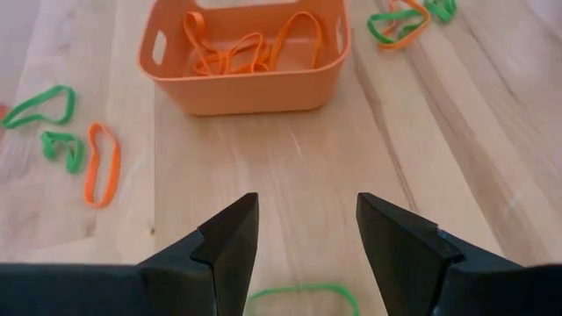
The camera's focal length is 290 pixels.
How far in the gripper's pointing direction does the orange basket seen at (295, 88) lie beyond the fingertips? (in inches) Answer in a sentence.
Ignoring sideways offset, the orange basket seen at (295, 88) is ahead of the fingertips along the tool axis by 4.5 inches.

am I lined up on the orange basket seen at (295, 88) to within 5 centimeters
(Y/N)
Y

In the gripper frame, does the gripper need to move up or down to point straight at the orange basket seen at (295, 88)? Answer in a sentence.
To aim directly at the orange basket seen at (295, 88), the end effector must shift, in its own frame, up.

